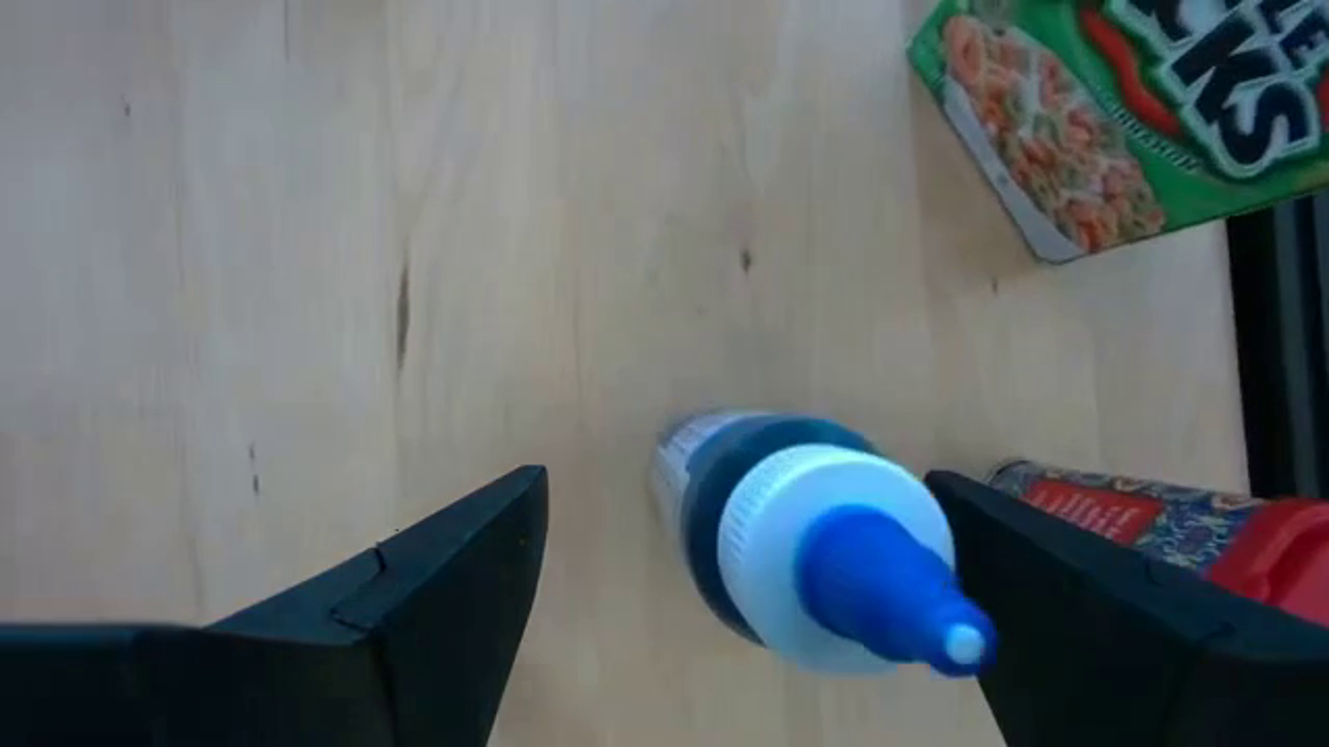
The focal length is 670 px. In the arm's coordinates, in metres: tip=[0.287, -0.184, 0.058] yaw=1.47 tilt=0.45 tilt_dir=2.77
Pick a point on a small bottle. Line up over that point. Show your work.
Small bottle: at (810, 528)
Where the gripper would land: (732, 497)
Error right in the picture ≈ 0.002 m
Error up in the picture ≈ -0.002 m
Picture right, in the arm's axes = (cos(yaw), sin(yaw)) = (cos(1.47), sin(1.47)) = (0.101, 0.995)
Picture up, in the arm's axes = (-sin(yaw), cos(yaw)) = (-0.995, 0.101)
Move = error right · picture right + error up · picture up = 0.002 · (0.101, 0.995) + (-0.002) · (-0.995, 0.101) = (0.002, 0.002) m
Goal = tip + move = (0.287, -0.184) + (0.002, 0.002) = (0.289, -0.182) m
Length of the move = √(0.002² + 0.002²) = 0.003 m
Lined up before moving (within 0.02 m)? 0.003 < 0.02, so yes
